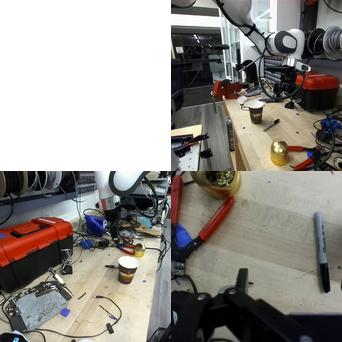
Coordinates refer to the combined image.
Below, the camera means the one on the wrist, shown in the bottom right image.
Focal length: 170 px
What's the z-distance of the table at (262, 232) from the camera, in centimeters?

29.8 centimeters

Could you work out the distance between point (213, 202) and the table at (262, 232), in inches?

3.9 inches

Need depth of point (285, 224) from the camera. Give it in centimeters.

29.4 centimeters

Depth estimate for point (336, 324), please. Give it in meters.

0.087 meters

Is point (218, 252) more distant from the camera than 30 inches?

No

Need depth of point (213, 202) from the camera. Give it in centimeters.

30.2 centimeters

